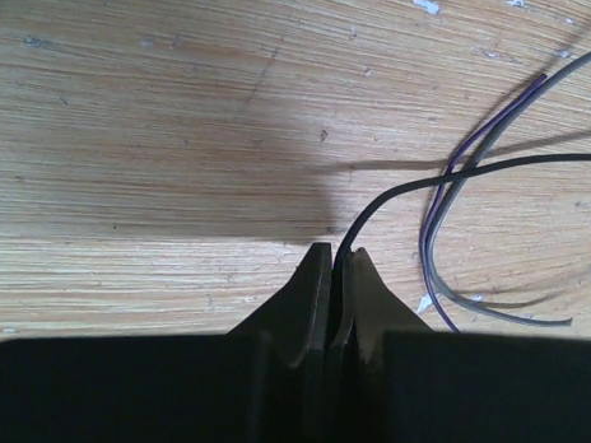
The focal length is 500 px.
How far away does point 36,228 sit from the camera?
128 millimetres

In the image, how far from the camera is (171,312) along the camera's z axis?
0.514ft

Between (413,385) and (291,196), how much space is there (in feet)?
0.374

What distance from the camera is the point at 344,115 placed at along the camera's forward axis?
13.4 centimetres

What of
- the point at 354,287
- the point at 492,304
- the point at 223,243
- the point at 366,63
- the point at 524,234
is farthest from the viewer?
the point at 492,304

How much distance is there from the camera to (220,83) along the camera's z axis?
11.9cm

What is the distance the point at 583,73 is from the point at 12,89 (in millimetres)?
159

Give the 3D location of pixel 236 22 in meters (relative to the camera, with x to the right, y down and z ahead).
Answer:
(-0.013, -0.045, 0.112)

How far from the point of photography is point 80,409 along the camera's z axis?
0.109 feet

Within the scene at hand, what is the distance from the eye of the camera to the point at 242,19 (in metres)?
0.112

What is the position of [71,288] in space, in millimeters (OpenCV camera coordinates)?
(-61, 18, 141)

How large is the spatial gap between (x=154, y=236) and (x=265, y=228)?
31mm

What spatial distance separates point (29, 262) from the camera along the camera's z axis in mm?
133

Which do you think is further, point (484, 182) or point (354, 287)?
point (484, 182)

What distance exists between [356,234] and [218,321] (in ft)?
0.174

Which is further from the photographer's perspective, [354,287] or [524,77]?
[524,77]

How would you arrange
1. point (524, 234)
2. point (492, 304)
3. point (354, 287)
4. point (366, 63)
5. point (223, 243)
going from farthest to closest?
point (492, 304) > point (524, 234) > point (223, 243) > point (366, 63) > point (354, 287)

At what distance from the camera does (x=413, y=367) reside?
0.033 m

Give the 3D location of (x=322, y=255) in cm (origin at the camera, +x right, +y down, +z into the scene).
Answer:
(0.7, 0.9, 13.2)

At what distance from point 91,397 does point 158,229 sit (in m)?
0.107

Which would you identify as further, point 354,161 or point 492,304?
point 492,304

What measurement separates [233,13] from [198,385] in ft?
0.317

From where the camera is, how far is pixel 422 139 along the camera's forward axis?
0.147 metres
